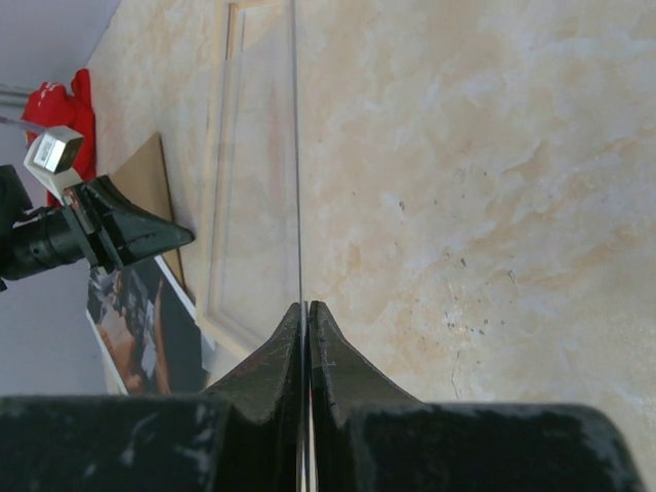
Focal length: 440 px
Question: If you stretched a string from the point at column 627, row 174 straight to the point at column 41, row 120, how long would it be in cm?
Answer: Approx. 82.1 centimeters.

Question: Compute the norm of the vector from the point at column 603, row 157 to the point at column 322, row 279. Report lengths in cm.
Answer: Approx. 21.1 centimeters.

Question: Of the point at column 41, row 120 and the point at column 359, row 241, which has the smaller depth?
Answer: The point at column 359, row 241.

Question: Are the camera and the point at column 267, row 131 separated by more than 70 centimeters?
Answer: No.

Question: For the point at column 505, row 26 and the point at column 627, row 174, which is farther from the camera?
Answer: The point at column 505, row 26.

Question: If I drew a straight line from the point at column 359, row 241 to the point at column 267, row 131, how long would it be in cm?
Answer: Approx. 14.3 centimeters.

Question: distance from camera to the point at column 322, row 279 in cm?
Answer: Approx. 35.7 centimeters.

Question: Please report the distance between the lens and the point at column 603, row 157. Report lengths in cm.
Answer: Approx. 21.0 centimeters.

